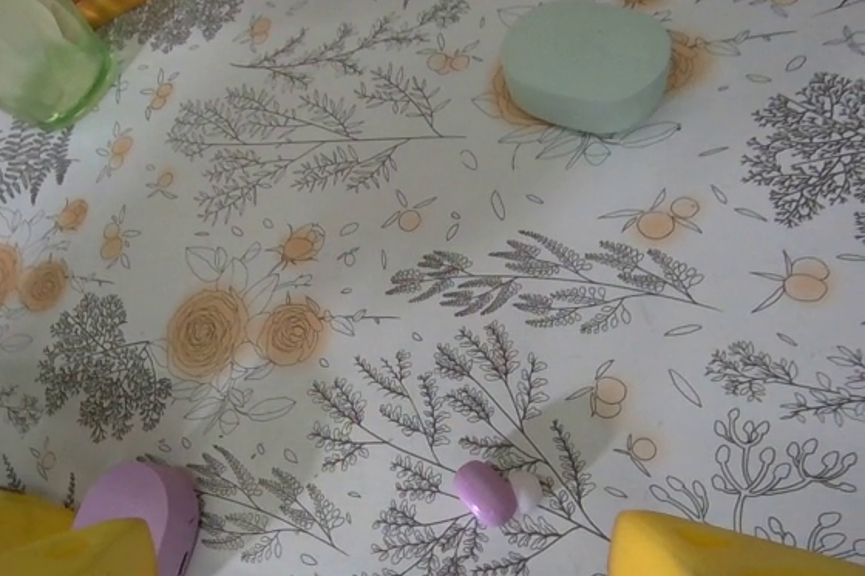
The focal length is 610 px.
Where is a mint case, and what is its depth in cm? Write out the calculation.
Location: (587, 62)
Edge pixels: (500, 49), (667, 82)
Size in the image = sqrt((667 - 500)^2 + (82 - 49)^2) = 170 px
Real size: about 6.0 cm
Depth = focal length * real size / size in the image = 610 * 6.0 / 170 = 21.5 cm
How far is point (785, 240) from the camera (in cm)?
19.0
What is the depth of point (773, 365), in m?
0.180
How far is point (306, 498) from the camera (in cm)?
21.7
